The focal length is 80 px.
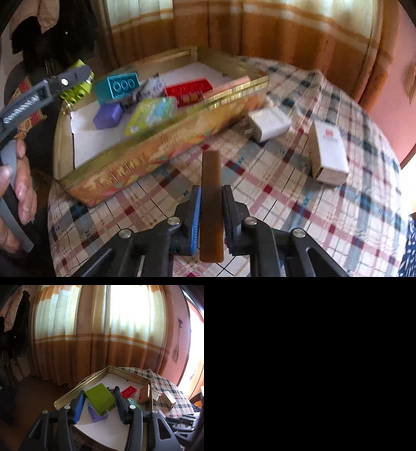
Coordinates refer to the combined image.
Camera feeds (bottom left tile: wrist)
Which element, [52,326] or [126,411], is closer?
[126,411]

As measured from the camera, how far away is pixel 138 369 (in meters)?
0.454

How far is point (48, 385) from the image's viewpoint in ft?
3.450

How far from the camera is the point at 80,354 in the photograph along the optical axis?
0.680m

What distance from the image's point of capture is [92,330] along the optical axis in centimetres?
65.2

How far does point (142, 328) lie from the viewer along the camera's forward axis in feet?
1.784

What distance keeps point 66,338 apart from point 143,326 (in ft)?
2.531

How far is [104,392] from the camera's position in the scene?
0.352 ft

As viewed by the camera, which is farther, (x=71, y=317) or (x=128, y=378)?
(x=71, y=317)

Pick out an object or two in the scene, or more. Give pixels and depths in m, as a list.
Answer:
- flat lime-green plastic brick (100, 399): 0.100 m

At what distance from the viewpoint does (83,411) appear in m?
0.175

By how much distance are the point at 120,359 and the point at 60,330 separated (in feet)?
2.404

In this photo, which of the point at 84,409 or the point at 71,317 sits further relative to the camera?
the point at 71,317

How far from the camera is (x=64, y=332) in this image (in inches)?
28.68

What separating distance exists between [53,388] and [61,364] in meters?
0.415

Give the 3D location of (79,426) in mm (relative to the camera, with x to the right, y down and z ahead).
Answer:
(-45, 118, 136)

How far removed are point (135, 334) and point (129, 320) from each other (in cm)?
14.4

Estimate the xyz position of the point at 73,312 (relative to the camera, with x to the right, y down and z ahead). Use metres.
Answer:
(-0.274, -0.611, 0.593)
